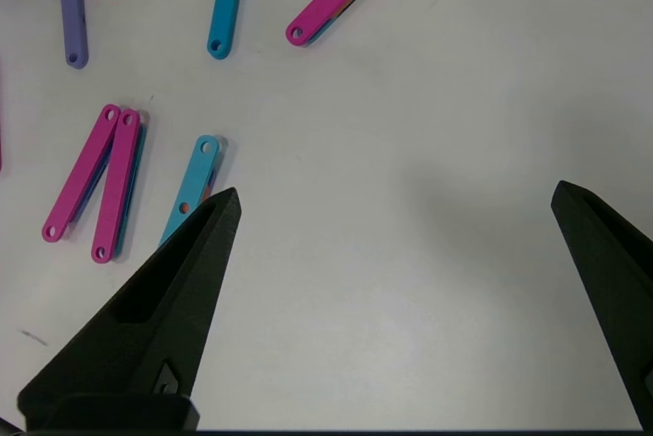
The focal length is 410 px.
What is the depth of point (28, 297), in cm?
36.0
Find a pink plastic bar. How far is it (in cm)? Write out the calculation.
Position in the image: (92, 155)
Endpoints: (48, 242), (117, 106)
Size in the image = √((117 − 48)² + (242 − 106)²) = 153 px
Physical size ≈ 13.0 cm
Depth = focal length × physical size ÷ size in the image = 410 × 13.0 ÷ 153 = 34.8 cm
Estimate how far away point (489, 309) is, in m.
0.263
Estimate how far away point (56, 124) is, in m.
0.375
